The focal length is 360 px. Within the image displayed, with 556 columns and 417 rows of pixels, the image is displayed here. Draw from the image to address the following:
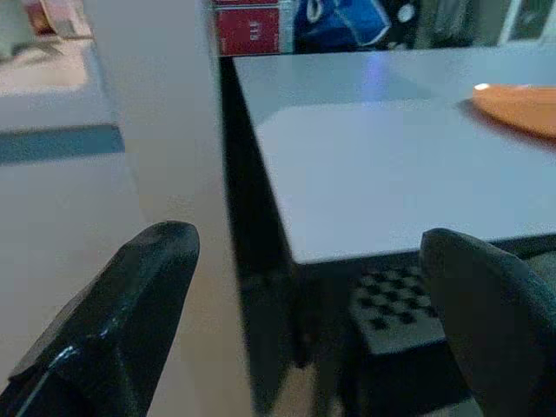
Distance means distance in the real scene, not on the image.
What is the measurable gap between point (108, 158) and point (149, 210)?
6.7cm

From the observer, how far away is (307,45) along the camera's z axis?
3.075 ft

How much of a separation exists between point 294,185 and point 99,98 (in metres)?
0.18

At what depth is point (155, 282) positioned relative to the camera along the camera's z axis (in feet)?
0.24

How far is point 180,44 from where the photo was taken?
0.28 m

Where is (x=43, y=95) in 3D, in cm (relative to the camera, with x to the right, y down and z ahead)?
(-19.5, -9.3, 29.1)

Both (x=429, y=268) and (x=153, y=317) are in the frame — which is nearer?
(x=153, y=317)

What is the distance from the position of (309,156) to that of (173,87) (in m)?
0.15

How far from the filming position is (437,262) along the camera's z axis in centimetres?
9.5

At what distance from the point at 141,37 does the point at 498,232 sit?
312 mm

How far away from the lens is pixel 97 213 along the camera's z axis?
37.4 cm

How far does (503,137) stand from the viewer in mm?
418

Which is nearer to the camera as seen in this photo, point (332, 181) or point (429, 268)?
point (429, 268)

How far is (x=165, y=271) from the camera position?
0.08 m

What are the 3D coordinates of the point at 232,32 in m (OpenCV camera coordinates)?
(-0.118, -0.425, 0.860)

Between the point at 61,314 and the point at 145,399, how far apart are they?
25mm

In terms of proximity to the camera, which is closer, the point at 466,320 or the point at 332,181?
the point at 466,320

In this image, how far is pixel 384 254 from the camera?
24.9 centimetres

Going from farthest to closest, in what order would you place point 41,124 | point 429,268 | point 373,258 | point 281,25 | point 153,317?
point 281,25
point 41,124
point 373,258
point 429,268
point 153,317

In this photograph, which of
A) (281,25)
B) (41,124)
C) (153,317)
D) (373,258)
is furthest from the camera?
(281,25)

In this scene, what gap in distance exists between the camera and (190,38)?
0.925ft

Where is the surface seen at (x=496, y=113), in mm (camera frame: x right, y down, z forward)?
(272, -119, 447)
